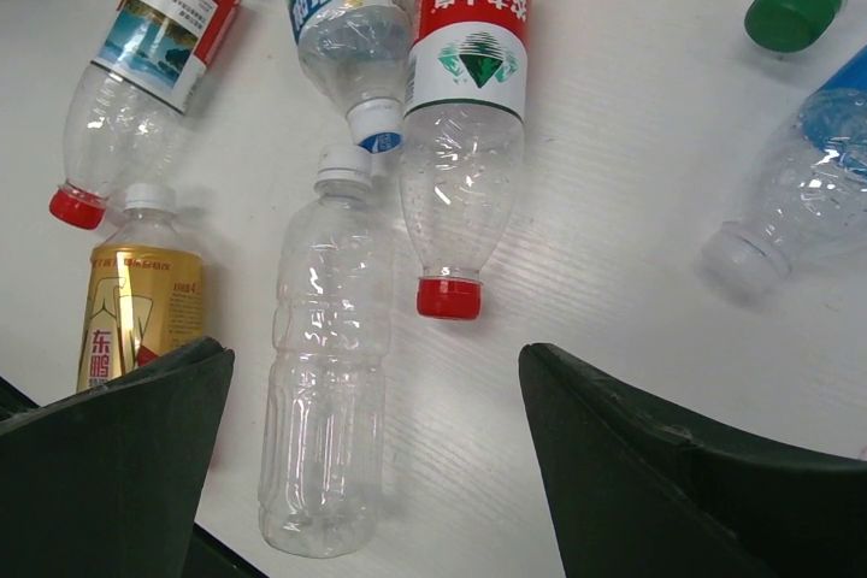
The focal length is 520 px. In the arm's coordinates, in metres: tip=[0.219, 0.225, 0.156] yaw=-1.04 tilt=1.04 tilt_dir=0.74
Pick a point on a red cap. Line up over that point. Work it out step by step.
Red cap: at (447, 295)
Spot straight below the gripper: (462, 353)
Error right in the picture ~ 0.000 m
Error up in the picture ~ 0.028 m
Picture right, in the arm's axes = (cos(yaw), sin(yaw)) = (cos(-1.04), sin(-1.04)) = (0.506, -0.862)
Picture up, in the arm's axes = (-sin(yaw), cos(yaw)) = (0.862, 0.506)
Move = error right * picture right + error up * picture up = 0.000 * (0.506, -0.862) + 0.028 * (0.862, 0.506) = (0.024, 0.014) m
Target = tip + move = (0.219, 0.225) + (0.024, 0.014) = (0.243, 0.239) m
Length of the move = sqrt(0.024**2 + 0.014**2) = 0.028 m
Lined up before the move (within 0.02 m)? 0.028 >= 0.02, so no
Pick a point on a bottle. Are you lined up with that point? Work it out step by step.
Bottle: at (319, 493)
Spot straight below the gripper: (462, 353)
Error right in the picture ~ -0.060 m
Error up in the picture ~ -0.068 m
Picture right, in the arm's axes = (cos(yaw), sin(yaw)) = (cos(-1.04), sin(-1.04)) = (0.506, -0.862)
Picture up, in the arm's axes = (-sin(yaw), cos(yaw)) = (0.862, 0.506)
Move = error right * picture right + error up * picture up = -0.060 * (0.506, -0.862) + (-0.068) * (0.862, 0.506) = (-0.089, 0.017) m
Target = tip + move = (0.219, 0.225) + (-0.089, 0.017) = (0.130, 0.242) m
Length of the move = sqrt((-0.089)**2 + 0.017**2) = 0.091 m
Lined up (within 0.02 m)? 0.091 >= 0.02, so no
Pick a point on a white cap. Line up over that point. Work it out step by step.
White cap: at (376, 114)
Spot straight below the gripper: (462, 353)
Error right in the picture ~ -0.036 m
Error up in the picture ~ 0.126 m
Picture right, in the arm's axes = (cos(yaw), sin(yaw)) = (cos(-1.04), sin(-1.04)) = (0.506, -0.862)
Picture up, in the arm's axes = (-sin(yaw), cos(yaw)) = (0.862, 0.506)
Move = error right * picture right + error up * picture up = -0.036 * (0.506, -0.862) + 0.126 * (0.862, 0.506) = (0.090, 0.095) m
Target = tip + move = (0.219, 0.225) + (0.090, 0.095) = (0.309, 0.320) m
Length of the move = sqrt(0.090**2 + 0.095**2) = 0.131 m
Lined up before the move (within 0.02 m)? 0.131 >= 0.02, so no
